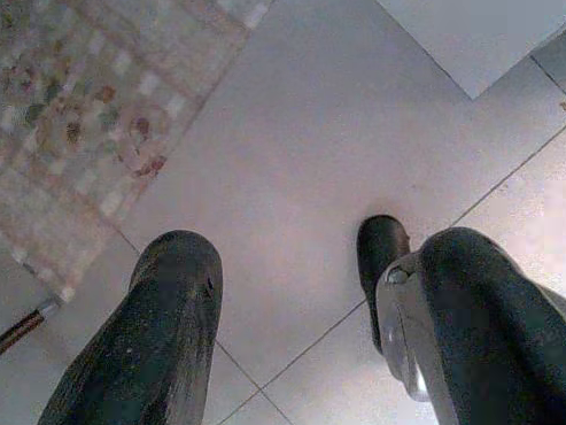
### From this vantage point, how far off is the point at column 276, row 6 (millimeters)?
Close to 629 millimeters.

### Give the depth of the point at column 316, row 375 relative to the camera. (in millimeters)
Its depth is about 648 millimeters.

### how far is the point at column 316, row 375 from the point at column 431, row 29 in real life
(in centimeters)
Approximately 46.6 centimeters.

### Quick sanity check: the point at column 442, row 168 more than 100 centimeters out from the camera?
no

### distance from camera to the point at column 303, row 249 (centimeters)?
Somewhere near 63.9 centimeters.

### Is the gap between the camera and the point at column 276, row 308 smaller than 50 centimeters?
no

